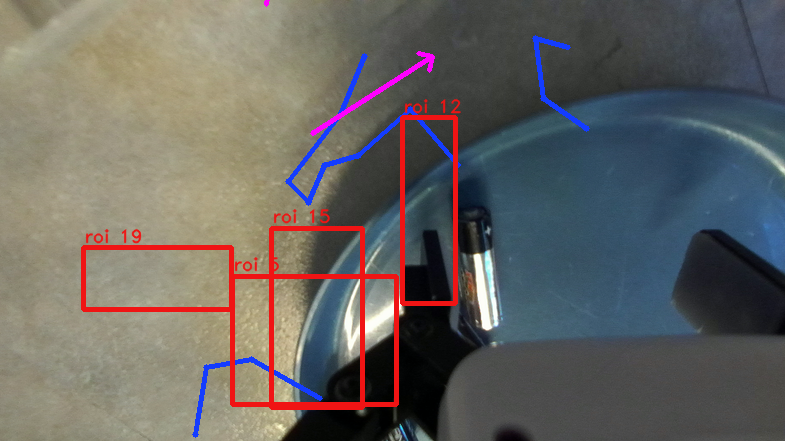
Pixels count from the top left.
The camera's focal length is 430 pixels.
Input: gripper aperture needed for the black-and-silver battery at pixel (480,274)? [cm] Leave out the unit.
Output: 1.2
